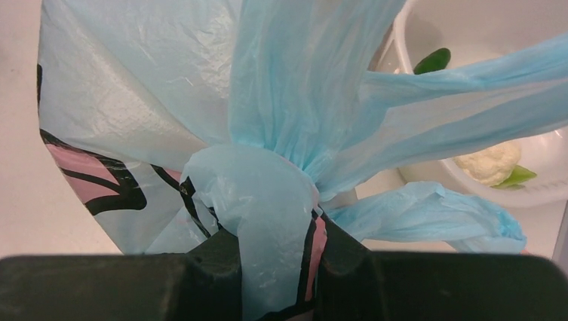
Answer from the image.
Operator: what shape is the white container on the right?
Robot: it looks like a rounded bowl with a curved rim.
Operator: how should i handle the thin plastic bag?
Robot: hold it gently by a gathered section and don't pull hard, since thin plastic can tear.
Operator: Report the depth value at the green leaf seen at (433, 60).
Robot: 48.8 centimetres.
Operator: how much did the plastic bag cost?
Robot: i can't tell the bag's price from a photo.
